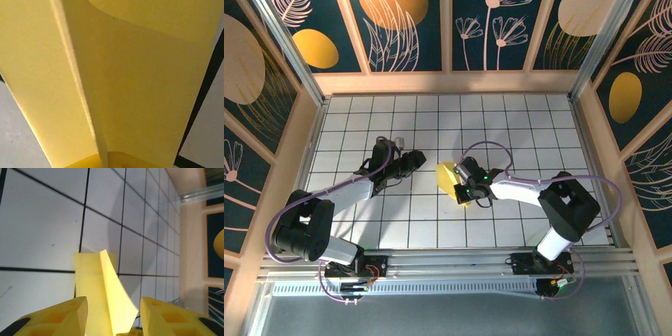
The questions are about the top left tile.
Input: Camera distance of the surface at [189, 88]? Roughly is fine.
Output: 10 centimeters or so.
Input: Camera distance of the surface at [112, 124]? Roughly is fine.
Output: 11 centimeters or so.
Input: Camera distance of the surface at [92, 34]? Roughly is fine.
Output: 10 centimeters or so.
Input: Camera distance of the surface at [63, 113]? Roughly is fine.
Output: 11 centimeters or so.
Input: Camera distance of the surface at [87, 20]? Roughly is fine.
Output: 10 centimeters or so.
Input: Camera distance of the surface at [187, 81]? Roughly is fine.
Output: 10 centimeters or so.
